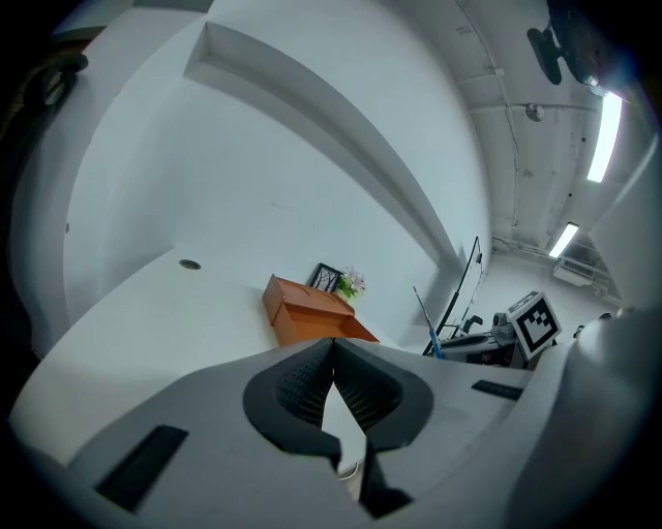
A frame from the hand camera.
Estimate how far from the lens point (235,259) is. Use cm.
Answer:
Looks like 60.4cm.
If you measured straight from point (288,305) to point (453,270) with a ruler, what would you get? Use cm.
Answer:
The distance is about 266.9cm.
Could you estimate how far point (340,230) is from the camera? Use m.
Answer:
Close to 0.856m.
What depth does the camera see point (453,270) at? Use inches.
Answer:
84.2in.
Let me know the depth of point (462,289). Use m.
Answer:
Maybe 1.585m.
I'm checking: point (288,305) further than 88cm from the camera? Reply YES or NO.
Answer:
NO
